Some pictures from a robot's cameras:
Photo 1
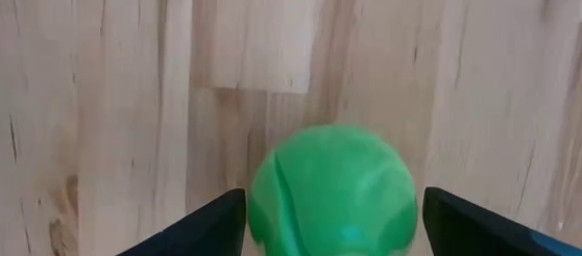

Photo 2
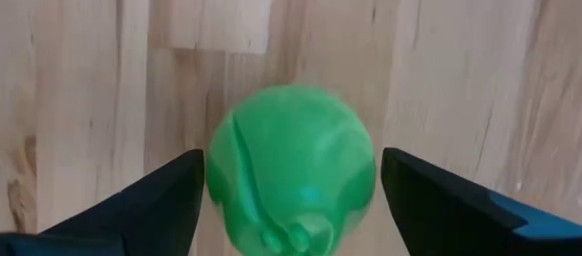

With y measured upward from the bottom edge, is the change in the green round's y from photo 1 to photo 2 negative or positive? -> positive
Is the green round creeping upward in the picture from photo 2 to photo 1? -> no
